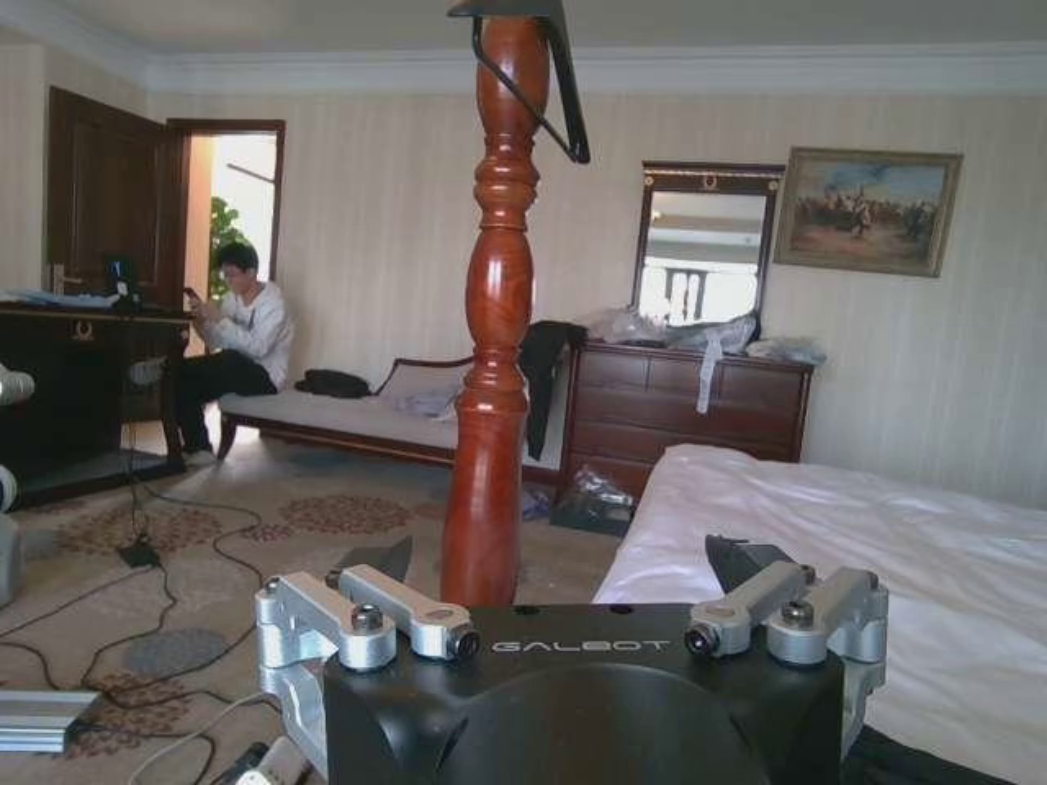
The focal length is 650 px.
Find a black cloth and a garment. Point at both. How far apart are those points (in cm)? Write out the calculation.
Black cloth: pixel (216, 375), depth: about 345.1 cm
Garment: pixel (259, 327), depth: about 362.6 cm
Gap across the image: about 31.7 cm
Depth gap = 362.6 - 345.1 = 17.5 cm
Total distance = sqrt(gap across the image^2 + depth gap^2) = sqrt(31.7^2 + 17.5^2) = 36.2 cm
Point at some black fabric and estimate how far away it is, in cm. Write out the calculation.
Position in the image: (321, 383)
Edges: (304, 378), (369, 390)
Apparent span = sqrt((369 - 304)^2 + (390 - 378)^2) = 66 px
Actual span: about 40.6 cm
Distance = focal length * actual span / apparent span = 650 * 40.6 / 66 = 399.8 cm
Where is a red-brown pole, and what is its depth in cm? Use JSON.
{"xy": [481, 530], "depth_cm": 75.7}
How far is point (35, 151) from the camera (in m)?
3.783
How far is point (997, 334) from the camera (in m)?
3.267
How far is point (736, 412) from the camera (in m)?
3.160
